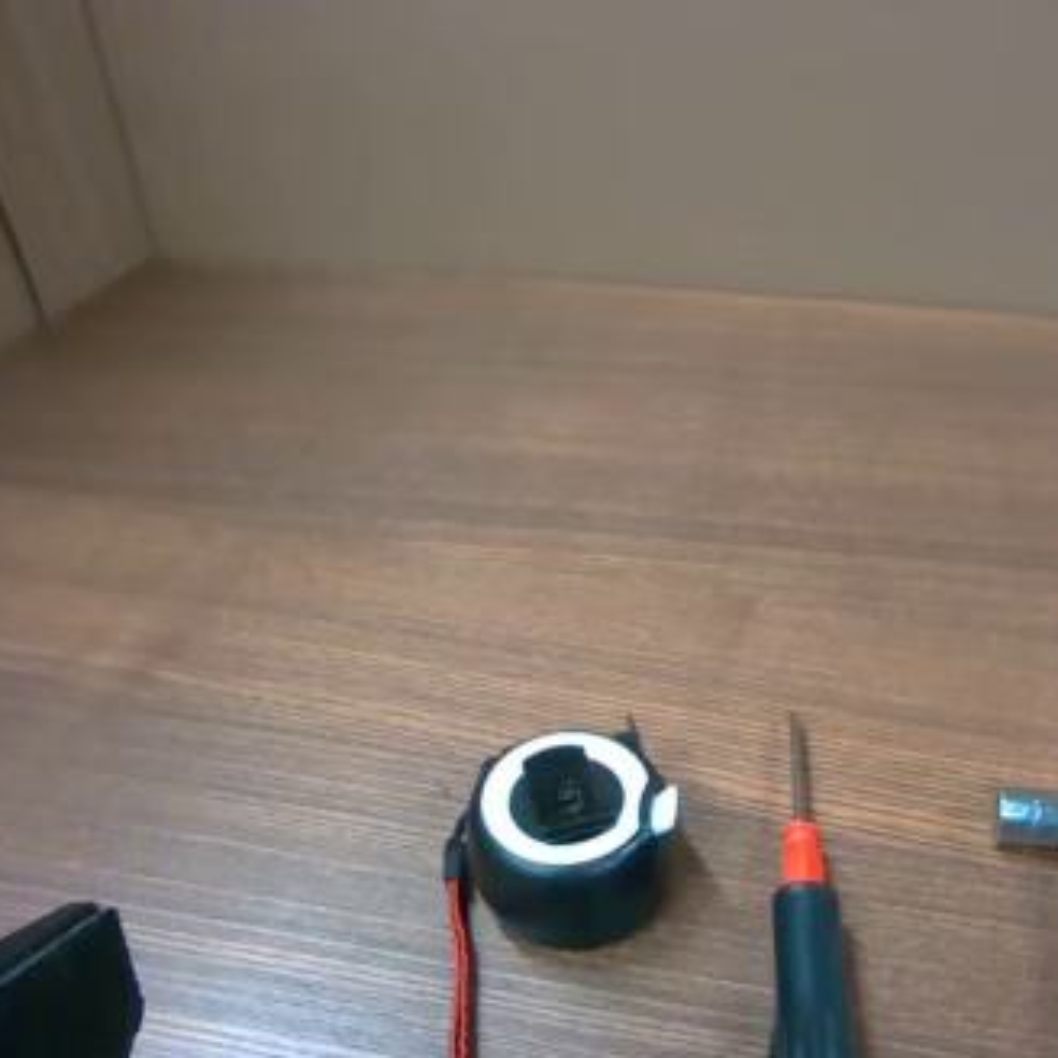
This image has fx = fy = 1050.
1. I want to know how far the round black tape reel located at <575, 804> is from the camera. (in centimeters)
27.2 centimeters
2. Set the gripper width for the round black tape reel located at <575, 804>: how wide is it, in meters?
0.051 meters
